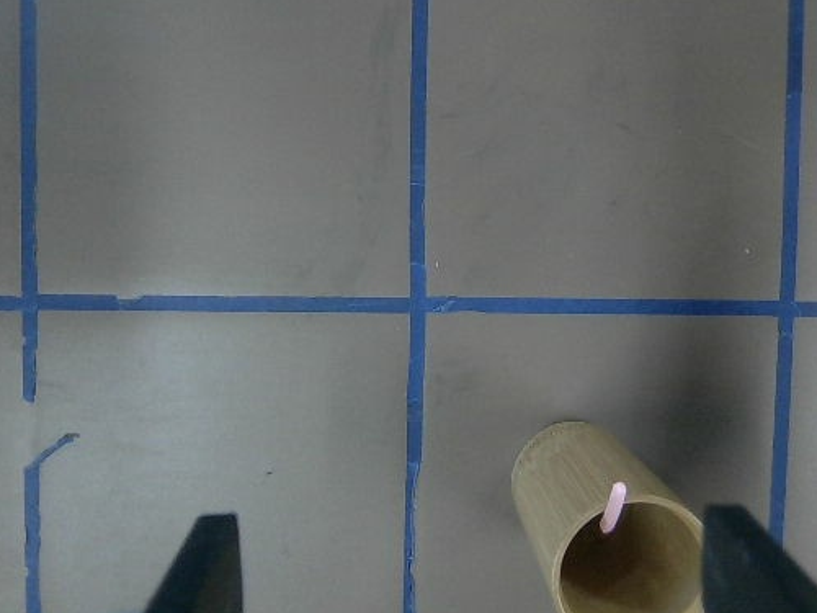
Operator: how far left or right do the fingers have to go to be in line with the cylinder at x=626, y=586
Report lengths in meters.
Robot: Right 0.110 meters.
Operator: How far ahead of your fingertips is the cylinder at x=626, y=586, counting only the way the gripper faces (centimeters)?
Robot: 25.5 centimeters.
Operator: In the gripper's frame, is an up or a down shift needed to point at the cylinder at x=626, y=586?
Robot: Down.
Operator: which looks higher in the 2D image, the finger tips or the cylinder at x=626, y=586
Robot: The finger tips.
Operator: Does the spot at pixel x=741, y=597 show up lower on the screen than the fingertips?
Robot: Yes.
